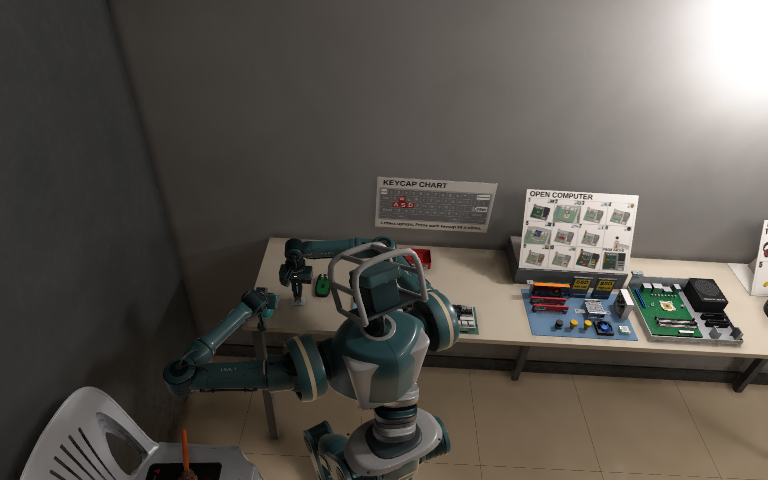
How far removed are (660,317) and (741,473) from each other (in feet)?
3.507

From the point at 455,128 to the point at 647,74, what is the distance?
0.640m

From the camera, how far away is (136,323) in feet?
6.222

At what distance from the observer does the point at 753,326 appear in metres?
1.904

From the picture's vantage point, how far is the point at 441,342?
1508mm

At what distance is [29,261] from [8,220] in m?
0.129

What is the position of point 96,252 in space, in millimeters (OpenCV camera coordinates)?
(-898, 39, 1599)

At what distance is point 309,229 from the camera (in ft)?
6.977

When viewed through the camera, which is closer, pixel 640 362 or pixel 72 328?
pixel 72 328

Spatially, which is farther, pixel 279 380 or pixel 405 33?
pixel 405 33

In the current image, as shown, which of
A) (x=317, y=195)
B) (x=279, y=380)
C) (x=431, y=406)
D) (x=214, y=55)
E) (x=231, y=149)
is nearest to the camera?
(x=279, y=380)

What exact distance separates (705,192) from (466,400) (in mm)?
1403

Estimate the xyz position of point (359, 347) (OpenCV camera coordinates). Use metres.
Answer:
(-0.066, 0.288, 1.371)

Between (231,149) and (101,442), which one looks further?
(231,149)

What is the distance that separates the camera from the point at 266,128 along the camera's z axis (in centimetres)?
183.4

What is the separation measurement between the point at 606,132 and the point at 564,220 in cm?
34.6

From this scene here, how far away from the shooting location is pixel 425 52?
1.645 metres

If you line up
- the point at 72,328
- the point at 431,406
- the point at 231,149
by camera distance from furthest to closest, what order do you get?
the point at 431,406 > the point at 231,149 > the point at 72,328

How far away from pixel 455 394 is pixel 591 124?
1.455 meters

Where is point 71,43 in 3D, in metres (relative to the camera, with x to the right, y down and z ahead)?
(-0.863, -0.543, 1.414)

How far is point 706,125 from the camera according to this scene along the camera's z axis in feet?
5.841

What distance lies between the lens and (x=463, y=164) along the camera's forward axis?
1.907 m

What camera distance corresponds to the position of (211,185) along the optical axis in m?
1.999
